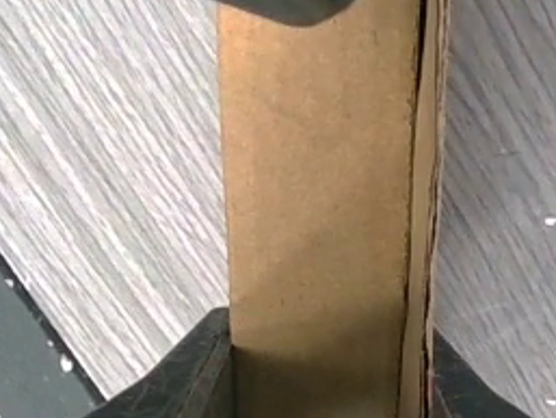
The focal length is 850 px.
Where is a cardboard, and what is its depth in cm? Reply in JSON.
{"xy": [329, 105], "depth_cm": 10.7}
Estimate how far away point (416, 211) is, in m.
0.111
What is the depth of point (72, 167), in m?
0.209
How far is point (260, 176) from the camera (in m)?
0.112
